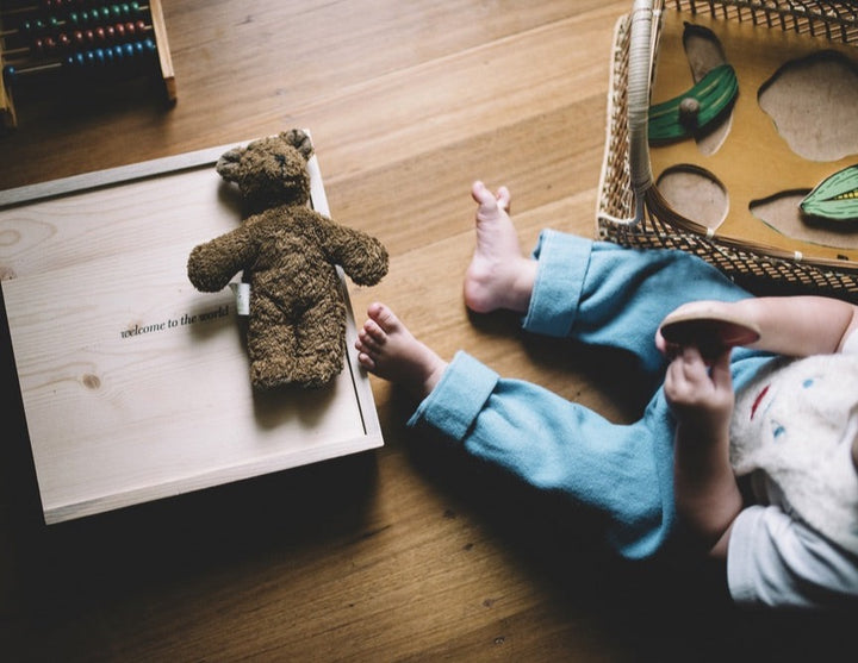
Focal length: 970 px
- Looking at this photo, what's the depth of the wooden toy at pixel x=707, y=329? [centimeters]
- 83.2 centimeters
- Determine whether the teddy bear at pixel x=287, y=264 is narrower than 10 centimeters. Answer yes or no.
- No
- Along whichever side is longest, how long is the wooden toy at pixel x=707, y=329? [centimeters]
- 8.4 centimeters
